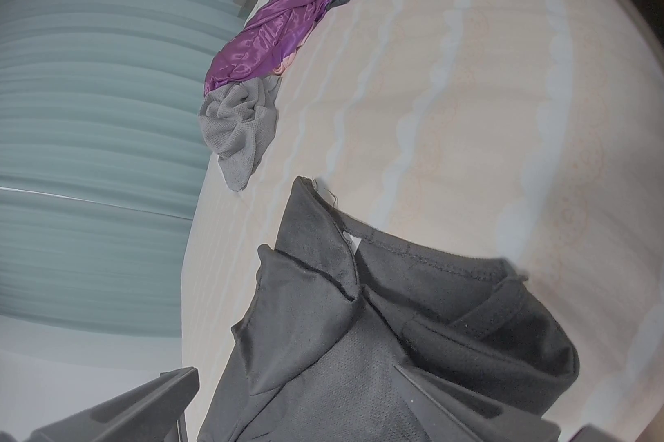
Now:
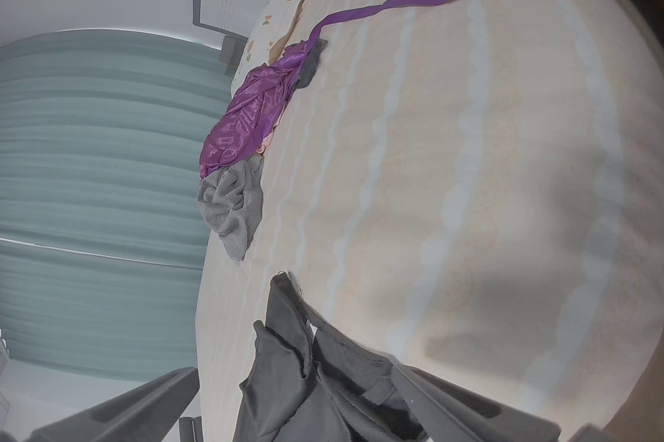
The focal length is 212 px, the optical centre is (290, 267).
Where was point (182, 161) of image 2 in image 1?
[185, 102]
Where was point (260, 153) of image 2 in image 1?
[278, 73]
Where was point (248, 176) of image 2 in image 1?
[261, 93]
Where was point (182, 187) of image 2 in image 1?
[178, 130]
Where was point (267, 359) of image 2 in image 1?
[272, 293]
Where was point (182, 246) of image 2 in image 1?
[173, 194]
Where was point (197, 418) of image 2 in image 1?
hidden
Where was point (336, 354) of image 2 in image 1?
[396, 272]
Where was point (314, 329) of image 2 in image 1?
[357, 241]
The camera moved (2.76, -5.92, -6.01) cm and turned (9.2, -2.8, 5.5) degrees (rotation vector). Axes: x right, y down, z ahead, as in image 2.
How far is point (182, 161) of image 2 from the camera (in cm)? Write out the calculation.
Match in image 1: (185, 102)
Lens distortion: too large to triangulate
Depth ~ 131.9 cm
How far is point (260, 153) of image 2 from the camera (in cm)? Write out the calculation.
Match in image 1: (278, 73)
Lens distortion: too large to triangulate
Depth ~ 43.7 cm
